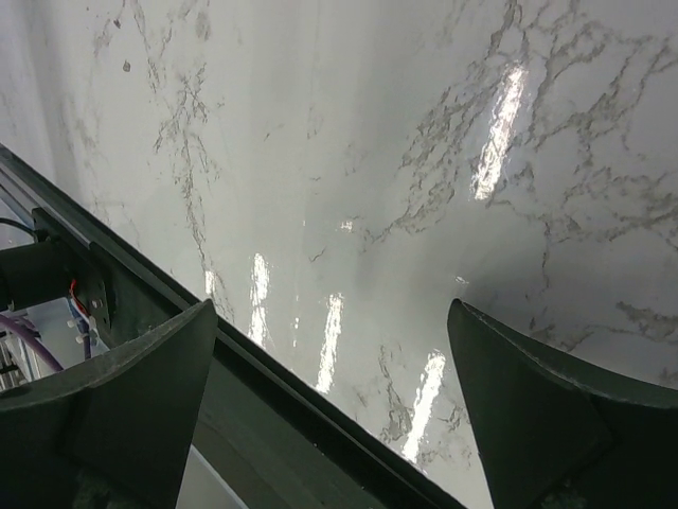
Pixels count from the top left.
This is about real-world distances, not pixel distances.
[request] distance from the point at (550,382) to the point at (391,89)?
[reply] 4.3in.
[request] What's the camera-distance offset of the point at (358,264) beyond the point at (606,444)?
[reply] 4.5in.
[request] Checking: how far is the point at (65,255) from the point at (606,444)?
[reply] 19.0in.
